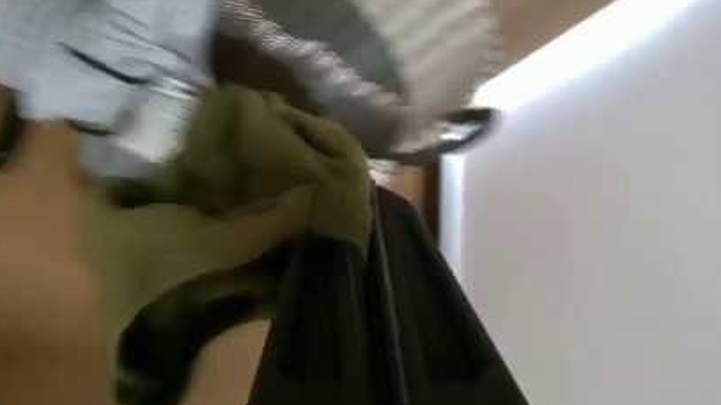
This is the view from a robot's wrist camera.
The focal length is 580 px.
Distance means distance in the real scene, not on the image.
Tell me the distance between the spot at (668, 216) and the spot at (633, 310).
13.5 centimeters.

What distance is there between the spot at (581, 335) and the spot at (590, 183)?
23.1 centimeters.

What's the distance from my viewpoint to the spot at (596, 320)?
82.9 centimeters.

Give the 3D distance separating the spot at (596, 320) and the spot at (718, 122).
30.7 centimeters.

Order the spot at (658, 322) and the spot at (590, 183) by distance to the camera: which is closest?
The spot at (658, 322).

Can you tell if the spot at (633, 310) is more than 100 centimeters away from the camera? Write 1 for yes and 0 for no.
0

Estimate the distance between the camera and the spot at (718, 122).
79.1 centimeters.

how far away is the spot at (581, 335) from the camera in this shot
83.8 centimeters.

